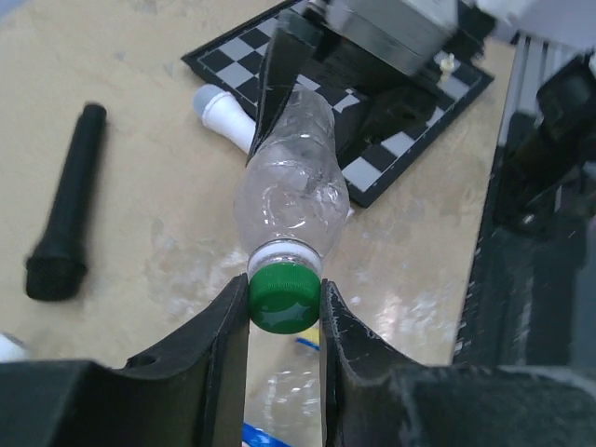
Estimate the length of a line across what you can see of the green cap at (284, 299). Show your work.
Real size: about 2.9 cm
Endpoints: (284, 263), (284, 333)
Apparent size = 333 - 263 = 70 px
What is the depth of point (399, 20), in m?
0.13
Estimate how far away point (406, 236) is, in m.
0.41
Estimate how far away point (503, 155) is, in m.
0.48
